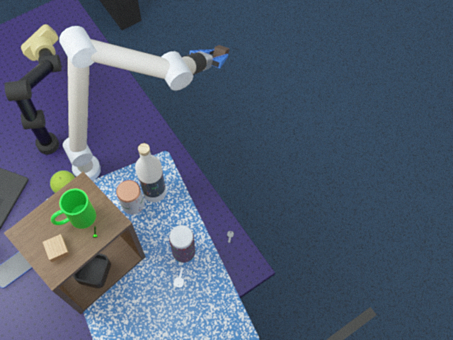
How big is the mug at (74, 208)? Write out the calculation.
True size ≈ 8.8 cm
Opposite edges: (72, 224), (77, 189)
Size in pixels = √((77 - 72)² + (224 - 189)²) = 35 px
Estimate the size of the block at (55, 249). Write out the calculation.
True size ≈ 5.6 cm
Opposite edges: (51, 238), (60, 258)
Size in pixels = √((60 - 51)² + (258 - 238)²) = 22 px
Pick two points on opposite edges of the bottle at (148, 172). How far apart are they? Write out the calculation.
True size ≈ 6.9 cm
Opposite edges: (138, 176), (161, 169)
Size in pixels = √((161 - 138)² + (176 - 169)²) = 24 px
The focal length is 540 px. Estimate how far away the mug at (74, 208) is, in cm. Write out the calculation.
Distance from the camera = focal length · true size / size in pixels = 540 · 8.8 / 35 = 135.8 cm
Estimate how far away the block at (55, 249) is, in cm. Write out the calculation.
Distance from the camera = focal length · true size / size in pixels = 540 · 5.6 / 22 = 137.5 cm
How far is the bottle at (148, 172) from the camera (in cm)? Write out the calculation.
Distance from the camera = focal length · true size / size in pixels = 540 · 6.9 / 24 = 155.2 cm
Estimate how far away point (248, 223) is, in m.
2.68
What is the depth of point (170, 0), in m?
3.29
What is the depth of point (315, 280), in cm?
256.6
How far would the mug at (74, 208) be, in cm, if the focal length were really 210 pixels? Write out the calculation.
Distance from the camera = focal length · true size / size in pixels = 210 · 8.8 / 35 = 52.8 cm
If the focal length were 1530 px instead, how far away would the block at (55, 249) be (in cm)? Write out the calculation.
Distance from the camera = focal length · true size / size in pixels = 1530 · 5.6 / 22 = 389.5 cm
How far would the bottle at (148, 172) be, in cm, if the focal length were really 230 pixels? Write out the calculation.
Distance from the camera = focal length · true size / size in pixels = 230 · 6.9 / 24 = 66.1 cm
